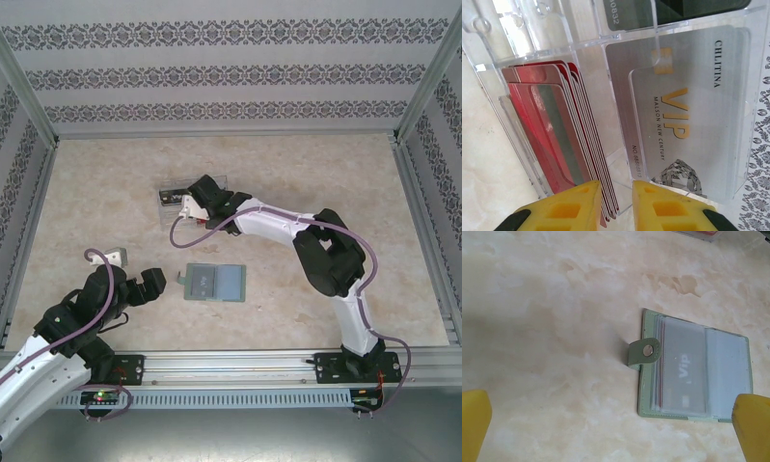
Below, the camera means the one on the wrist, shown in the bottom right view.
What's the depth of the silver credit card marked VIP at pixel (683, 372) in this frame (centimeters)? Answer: About 24.9 centimeters.
